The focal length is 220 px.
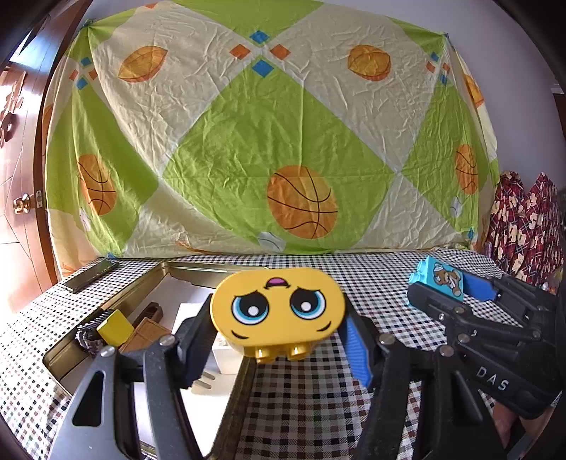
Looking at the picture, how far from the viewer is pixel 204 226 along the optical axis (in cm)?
47.2

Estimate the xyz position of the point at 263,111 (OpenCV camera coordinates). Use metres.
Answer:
(-0.028, -0.267, 0.387)

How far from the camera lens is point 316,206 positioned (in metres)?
0.453

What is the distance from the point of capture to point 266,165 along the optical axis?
420 millimetres

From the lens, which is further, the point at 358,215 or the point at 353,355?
the point at 358,215

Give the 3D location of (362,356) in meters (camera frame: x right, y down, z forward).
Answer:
(0.033, 0.045, 0.071)

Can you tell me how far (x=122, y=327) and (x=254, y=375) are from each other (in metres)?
0.146

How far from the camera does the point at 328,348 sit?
22.4 cm

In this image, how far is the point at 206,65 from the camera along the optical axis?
340 mm

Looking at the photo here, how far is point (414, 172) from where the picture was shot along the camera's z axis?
447 mm

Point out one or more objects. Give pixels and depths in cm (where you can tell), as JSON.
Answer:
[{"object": "white box", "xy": [187, 312]}, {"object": "dark flat bar", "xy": [90, 274]}, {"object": "small yellow block", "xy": [113, 327], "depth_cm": 16.1}, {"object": "wooden door", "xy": [17, 197]}, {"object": "open gold tin box", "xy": [141, 283], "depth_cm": 28.4}, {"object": "basketball-print sheet", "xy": [268, 141], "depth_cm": 40.6}]

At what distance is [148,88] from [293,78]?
0.330m

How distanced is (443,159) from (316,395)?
0.633m

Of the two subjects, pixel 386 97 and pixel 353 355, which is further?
pixel 386 97

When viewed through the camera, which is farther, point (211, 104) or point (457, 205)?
point (457, 205)

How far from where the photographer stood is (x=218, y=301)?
3.56 inches

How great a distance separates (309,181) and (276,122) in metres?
0.143

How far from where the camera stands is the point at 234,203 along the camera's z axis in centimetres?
44.2
